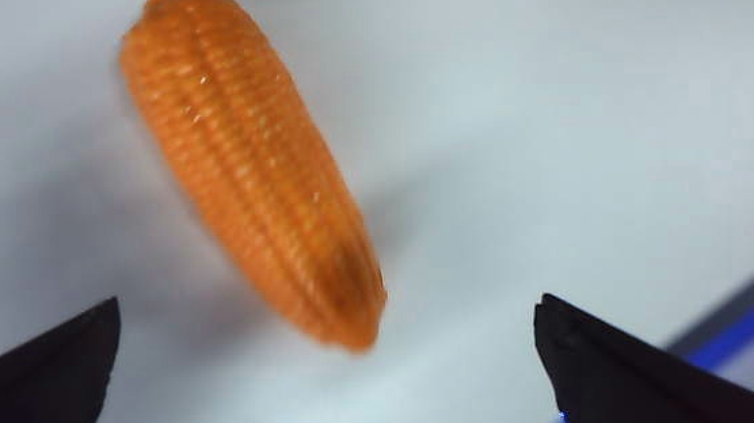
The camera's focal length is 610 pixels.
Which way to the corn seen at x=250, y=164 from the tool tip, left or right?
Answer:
Left
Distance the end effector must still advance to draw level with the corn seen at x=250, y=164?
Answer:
6.3 cm
